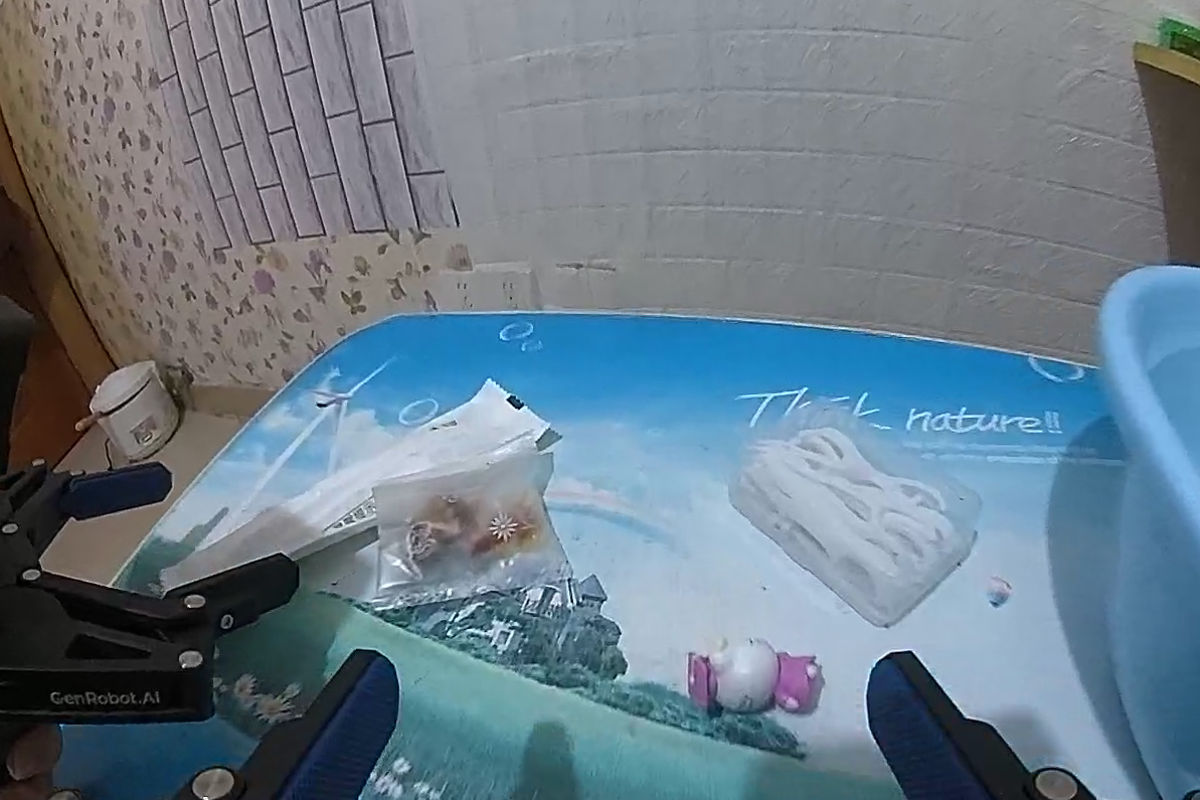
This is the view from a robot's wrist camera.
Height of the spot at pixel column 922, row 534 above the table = 1.8 cm.
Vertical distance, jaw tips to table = 4.9 cm.
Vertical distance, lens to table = 16.2 cm.
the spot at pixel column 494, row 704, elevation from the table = 0.0 cm.
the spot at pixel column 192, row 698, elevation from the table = 5.1 cm.
